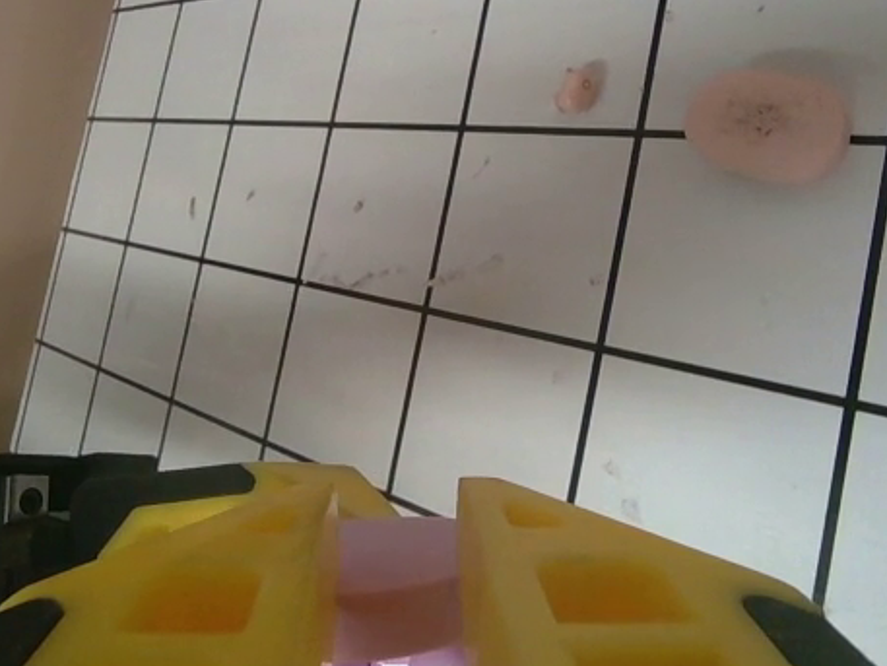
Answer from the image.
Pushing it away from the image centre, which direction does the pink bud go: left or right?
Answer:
Right.
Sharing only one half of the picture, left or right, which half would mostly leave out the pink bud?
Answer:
Left.
